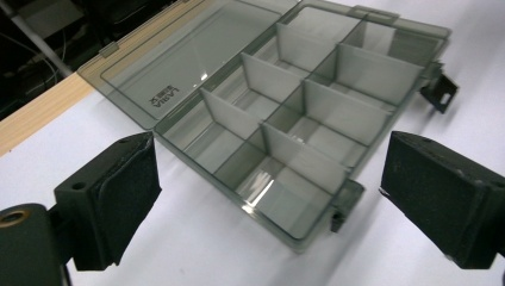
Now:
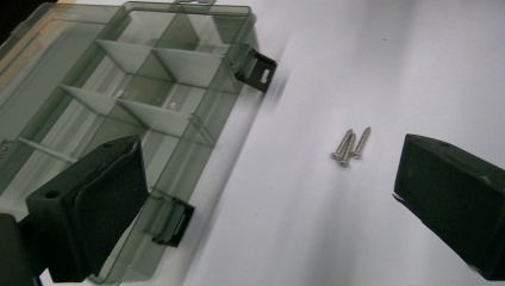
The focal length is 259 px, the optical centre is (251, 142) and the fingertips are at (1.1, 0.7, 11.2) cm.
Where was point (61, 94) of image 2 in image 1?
[237, 60]
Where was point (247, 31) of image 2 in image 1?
[441, 52]
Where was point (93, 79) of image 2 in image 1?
[257, 55]
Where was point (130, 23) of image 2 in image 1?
[298, 16]
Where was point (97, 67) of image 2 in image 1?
[263, 46]
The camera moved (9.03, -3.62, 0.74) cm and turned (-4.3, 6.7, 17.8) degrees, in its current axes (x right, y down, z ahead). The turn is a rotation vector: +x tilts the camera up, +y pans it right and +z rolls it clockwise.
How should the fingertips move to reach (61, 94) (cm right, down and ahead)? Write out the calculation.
Match in image 1: (237, 60)
Lens distortion: small
With the camera's turn undone = (237, 60) rotated by (4.3, -6.7, -17.8) degrees = (177, 50)
Shift in x = 177 - 61 = 116 px
Pixels from centre = 177 - 251 = -74 px
Depth = (focal length × move right - pixels from centre × move ahead) / shift = (259 × 9.03 - (-74) × 0.74) / 116 = (2338.77 - (-54.76)) / 116 = 2393.53 / 116 = 20.6 cm
Right of the camera ≈ -15.3 cm
Down from the camera ≈ -3.8 cm
From the fingertips = (right, down, depth) - fingertips = (-15.3, -3.8, 20.6) - (1.1, 0.7, 11.2) = (-16.4, -4.5, 9.4) cm
Is that point where the fingertips would close? no
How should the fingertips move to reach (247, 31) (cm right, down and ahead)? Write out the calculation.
Match in image 1: (441, 52)
Lens distortion: small
With the camera's turn undone = (441, 52) rotated by (4.3, -6.7, -17.8) degrees = (367, -11)
Shift in x = 367 - 247 = 120 px
Pixels from centre = 367 - 251 = 116 px
Depth = (focal length × move right - pixels from centre × move ahead) / shift = (259 × 9.03 - 116 × 0.74) / 120 = (2338.77 - 85.84) / 120 = 2252.93 / 120 = 18.8 cm
Right of the camera = (x - centre x) × depth / focal length = (247 - 251) × 18.8 / 259 = -0.3 cm
Down from the camera = (y - centre y) × depth / focal length = (31 - 142) × 18.8 / 259 = -8.1 cm
From the fingertips = (right, down, depth) - fingertips = (-0.3, -8.1, 18.8) - (1.1, 0.7, 11.2) = (-1.4, -8.8, 7.6) cm
Is that point where the fingertips would close? no
